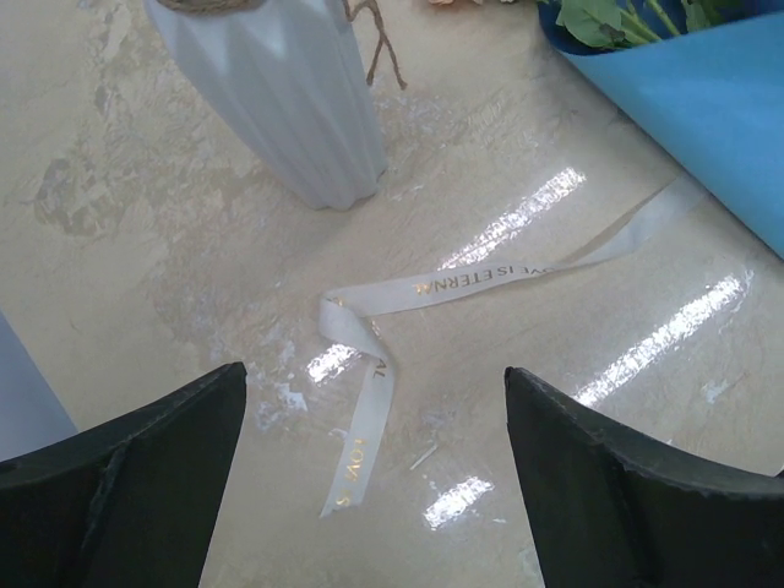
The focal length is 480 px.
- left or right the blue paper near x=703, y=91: right
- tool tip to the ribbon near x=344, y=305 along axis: 16.0cm
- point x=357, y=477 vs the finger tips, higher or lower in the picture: lower
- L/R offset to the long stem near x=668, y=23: right 20.5cm
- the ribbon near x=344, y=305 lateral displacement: left 3.3cm
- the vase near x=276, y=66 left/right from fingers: left 4.0cm
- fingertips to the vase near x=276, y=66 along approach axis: 11.4cm
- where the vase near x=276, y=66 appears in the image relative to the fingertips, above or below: above
